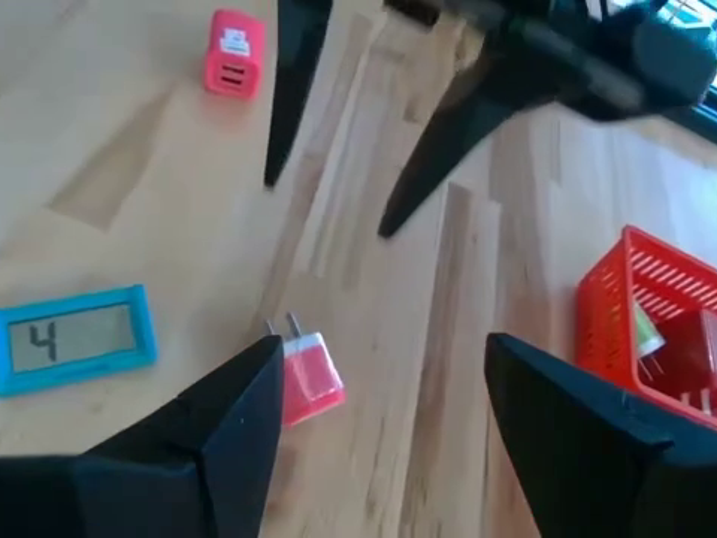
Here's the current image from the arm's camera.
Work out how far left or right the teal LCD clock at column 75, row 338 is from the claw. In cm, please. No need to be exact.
Left: 13cm
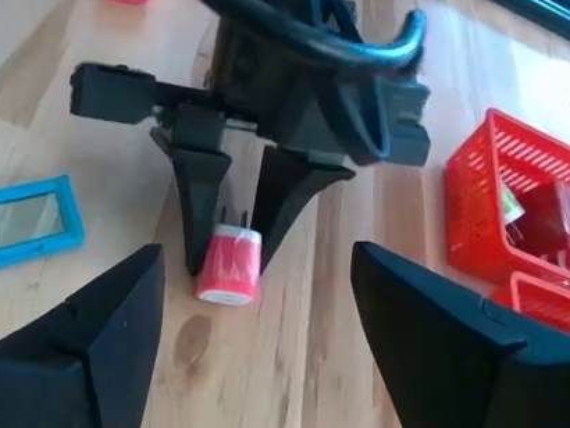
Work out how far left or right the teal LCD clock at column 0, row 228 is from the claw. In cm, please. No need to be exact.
Left: 12cm
